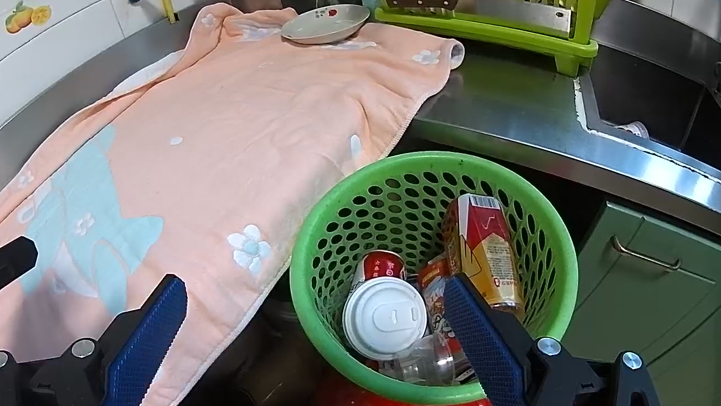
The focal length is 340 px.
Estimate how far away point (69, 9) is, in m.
0.480
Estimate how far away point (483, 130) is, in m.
0.351
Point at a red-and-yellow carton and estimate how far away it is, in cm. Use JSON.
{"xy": [485, 244], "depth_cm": 28.9}
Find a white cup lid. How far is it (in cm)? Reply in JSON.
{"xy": [385, 316], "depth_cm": 33.2}
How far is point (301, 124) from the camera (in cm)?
40.5
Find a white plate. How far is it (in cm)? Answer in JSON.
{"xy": [327, 24], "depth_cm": 66.7}
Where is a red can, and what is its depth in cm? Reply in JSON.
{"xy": [382, 264], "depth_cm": 38.2}
